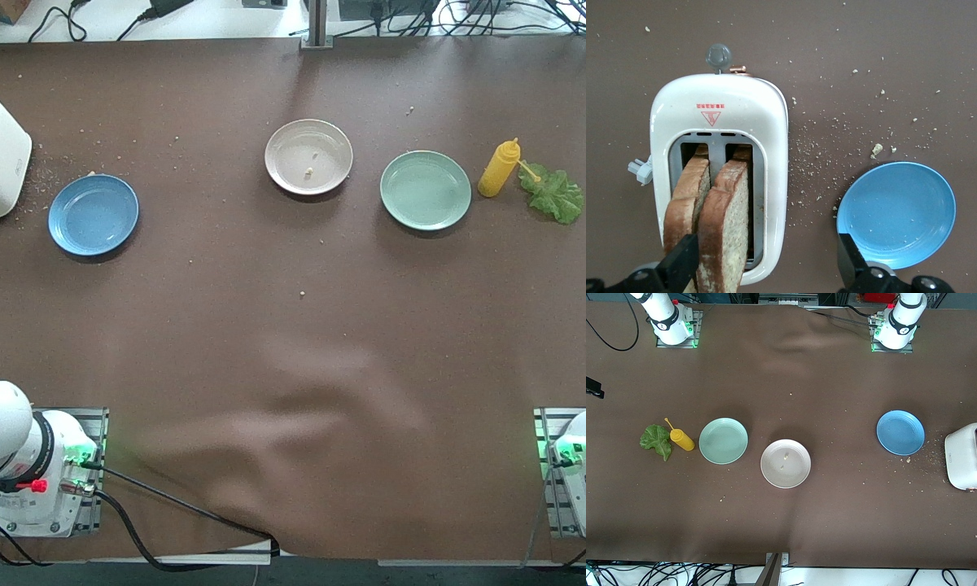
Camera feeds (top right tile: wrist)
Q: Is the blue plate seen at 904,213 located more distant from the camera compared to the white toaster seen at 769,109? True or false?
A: true
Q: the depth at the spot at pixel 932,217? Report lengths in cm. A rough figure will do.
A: approx. 40 centimeters
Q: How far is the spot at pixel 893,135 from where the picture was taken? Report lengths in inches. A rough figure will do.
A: approx. 15 inches
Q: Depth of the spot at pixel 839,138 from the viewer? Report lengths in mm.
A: approx. 380 millimeters
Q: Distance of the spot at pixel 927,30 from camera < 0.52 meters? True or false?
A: true
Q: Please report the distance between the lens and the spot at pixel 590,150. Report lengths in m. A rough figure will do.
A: approx. 0.37 meters
